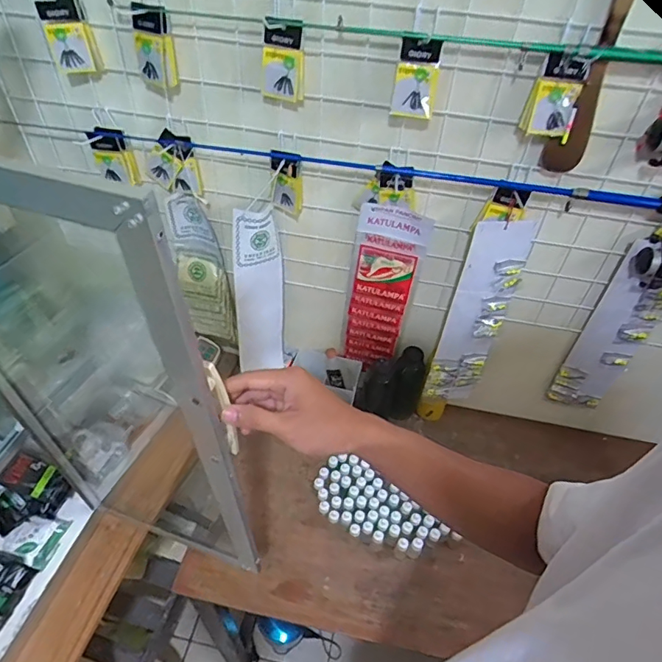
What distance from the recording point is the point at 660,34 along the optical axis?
49.9 centimetres

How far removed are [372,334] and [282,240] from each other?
0.251 meters

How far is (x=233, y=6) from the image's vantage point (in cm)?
61.7

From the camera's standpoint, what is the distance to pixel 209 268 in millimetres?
907

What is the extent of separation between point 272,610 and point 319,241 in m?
0.619

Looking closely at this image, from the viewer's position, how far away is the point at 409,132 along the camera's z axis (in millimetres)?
687

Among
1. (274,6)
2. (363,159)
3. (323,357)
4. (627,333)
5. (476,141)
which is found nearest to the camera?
(274,6)

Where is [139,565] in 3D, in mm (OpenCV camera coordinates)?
(-455, 559, 1174)

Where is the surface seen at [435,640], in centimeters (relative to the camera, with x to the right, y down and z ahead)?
(16.7, 49.5, 78.8)

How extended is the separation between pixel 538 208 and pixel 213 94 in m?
0.494

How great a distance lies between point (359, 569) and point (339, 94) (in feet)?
2.491

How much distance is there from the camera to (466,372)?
36.52 inches

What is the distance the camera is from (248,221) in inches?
30.61

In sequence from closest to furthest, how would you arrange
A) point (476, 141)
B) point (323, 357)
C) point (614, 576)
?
point (614, 576) < point (476, 141) < point (323, 357)

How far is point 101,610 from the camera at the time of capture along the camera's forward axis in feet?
2.405

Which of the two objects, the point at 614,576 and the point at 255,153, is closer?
the point at 614,576

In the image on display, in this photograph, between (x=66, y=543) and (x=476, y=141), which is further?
(x=66, y=543)

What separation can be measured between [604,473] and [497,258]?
0.553 metres

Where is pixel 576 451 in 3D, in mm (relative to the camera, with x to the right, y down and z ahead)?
(519, 253, 1038)

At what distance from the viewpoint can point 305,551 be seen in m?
0.874

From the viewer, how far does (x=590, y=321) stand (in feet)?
2.737

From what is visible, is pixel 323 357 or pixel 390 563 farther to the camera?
pixel 323 357

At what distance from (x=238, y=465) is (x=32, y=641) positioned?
409 millimetres
